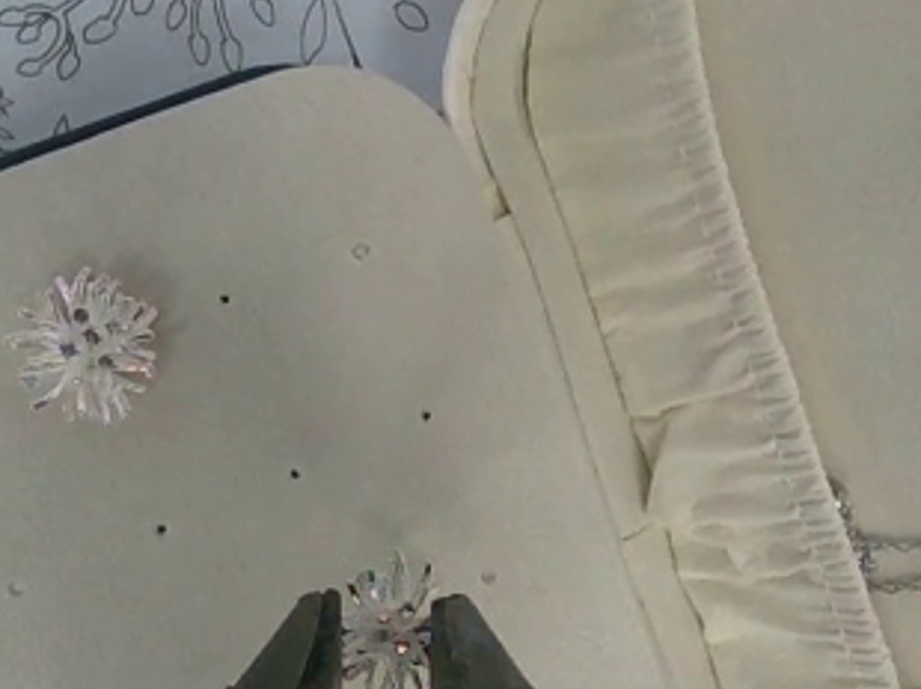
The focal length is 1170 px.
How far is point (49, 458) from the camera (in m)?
0.16
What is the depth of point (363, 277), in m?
0.17
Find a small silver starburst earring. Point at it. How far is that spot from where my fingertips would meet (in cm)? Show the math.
Where the fingertips would meet: at (388, 622), depth ≈ 14.9 cm
Small silver starburst earring: at (90, 337), depth ≈ 15.5 cm
Forward = object depth - fingertip depth = 15.5 - 14.9 = 0.6 cm
Right of the fingertips ≈ -4.0 cm
Down from the fingertips ≈ -3.7 cm
Straight-line distance = sqrt(forward^2 + right^2 + down^2) = sqrt(0.6^2 + (-4.0)^2 + (-3.7)^2) = 5.5 cm
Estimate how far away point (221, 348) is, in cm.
16.2
